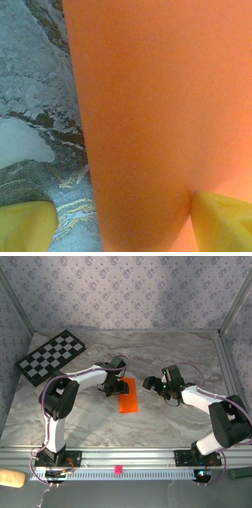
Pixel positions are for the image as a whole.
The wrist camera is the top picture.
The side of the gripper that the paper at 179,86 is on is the right.
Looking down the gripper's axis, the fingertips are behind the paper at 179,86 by 0.3 inches.
